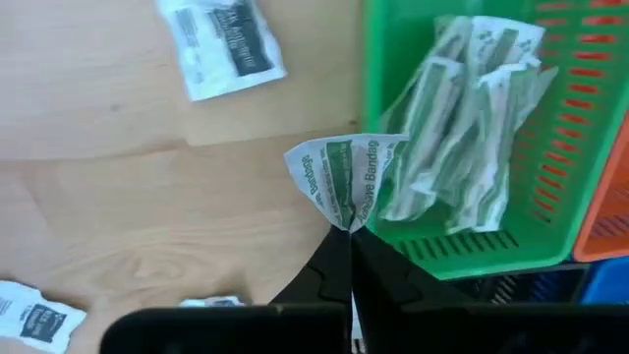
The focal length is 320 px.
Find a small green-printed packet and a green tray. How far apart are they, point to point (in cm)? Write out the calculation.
Small green-printed packet: at (439, 84), depth: about 14.8 cm
Green tray: at (568, 132), depth: about 15.5 cm
Gap across the image: about 7.0 cm
Depth gap = 15.5 - 14.8 = 0.7 cm
Straight-line distance = sqrt(gap across the image^2 + depth gap^2) = sqrt(7.0^2 + 0.7^2) = 7.0 cm
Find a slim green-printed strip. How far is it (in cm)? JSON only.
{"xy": [339, 183], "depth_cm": 10.8}
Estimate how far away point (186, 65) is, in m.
0.15
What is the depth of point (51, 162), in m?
0.17
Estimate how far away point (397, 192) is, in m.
0.17
